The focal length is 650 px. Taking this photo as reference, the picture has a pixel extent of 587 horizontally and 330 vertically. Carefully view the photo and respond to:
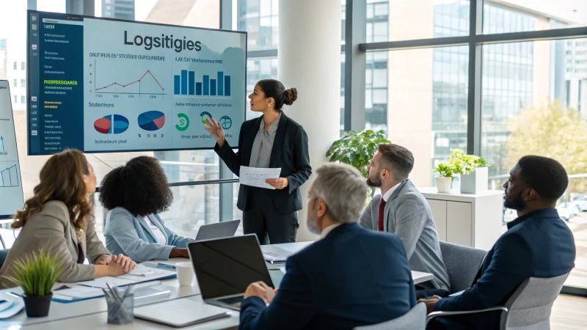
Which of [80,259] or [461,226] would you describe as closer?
[80,259]

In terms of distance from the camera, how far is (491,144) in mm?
6324

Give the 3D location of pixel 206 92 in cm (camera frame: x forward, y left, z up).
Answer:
(531, 72, 60)

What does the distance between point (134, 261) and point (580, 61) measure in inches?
177

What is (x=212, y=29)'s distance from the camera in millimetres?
5336

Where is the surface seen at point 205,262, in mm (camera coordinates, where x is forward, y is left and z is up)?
(2402, 326, -362)

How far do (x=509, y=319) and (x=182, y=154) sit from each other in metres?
4.77

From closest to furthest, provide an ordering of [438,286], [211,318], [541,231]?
[211,318] < [541,231] < [438,286]

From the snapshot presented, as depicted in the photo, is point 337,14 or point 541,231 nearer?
point 541,231

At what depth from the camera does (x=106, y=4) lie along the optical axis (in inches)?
243

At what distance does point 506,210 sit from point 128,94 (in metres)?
3.76

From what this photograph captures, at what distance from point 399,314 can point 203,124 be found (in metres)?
3.52

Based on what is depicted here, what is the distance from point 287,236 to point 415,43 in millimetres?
3168

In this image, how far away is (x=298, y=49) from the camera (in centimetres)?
652

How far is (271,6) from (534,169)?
17.2 feet

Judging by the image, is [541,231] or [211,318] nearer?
[211,318]

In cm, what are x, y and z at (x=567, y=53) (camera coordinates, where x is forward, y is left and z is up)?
(585, -248, 101)

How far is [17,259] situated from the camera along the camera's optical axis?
2.60 meters

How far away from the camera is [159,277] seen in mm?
2711

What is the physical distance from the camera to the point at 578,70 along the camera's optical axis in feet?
19.0

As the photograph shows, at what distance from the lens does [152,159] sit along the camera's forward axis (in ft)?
11.0

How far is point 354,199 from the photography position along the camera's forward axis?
82.6 inches

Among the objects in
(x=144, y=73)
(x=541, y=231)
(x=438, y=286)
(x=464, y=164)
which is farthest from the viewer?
(x=464, y=164)
